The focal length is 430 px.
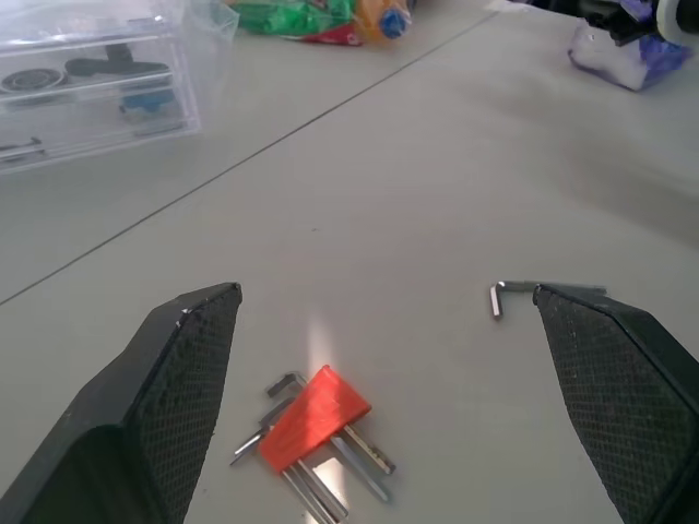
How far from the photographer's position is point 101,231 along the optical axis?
265mm

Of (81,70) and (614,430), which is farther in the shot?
(81,70)

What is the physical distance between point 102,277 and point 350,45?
1.252 ft

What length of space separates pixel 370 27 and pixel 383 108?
14.2 cm

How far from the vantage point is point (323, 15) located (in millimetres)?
472

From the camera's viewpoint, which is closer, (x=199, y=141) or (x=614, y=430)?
(x=614, y=430)

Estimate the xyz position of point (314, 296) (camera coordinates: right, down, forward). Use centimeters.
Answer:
(-1.9, 1.8, 23.6)

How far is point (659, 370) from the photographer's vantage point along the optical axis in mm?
62

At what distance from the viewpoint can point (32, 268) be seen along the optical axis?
0.242 metres

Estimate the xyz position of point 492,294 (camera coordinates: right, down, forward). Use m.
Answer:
(0.079, 0.017, 0.239)

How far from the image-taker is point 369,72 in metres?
0.438

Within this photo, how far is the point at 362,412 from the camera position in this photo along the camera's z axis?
0.186 metres

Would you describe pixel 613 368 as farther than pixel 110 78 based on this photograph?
No

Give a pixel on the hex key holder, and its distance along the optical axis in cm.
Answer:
(316,417), 18.3 cm

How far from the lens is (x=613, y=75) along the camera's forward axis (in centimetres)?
44.2

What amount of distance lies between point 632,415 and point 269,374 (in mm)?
160

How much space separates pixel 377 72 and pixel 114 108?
25.2 cm

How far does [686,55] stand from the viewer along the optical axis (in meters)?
0.454
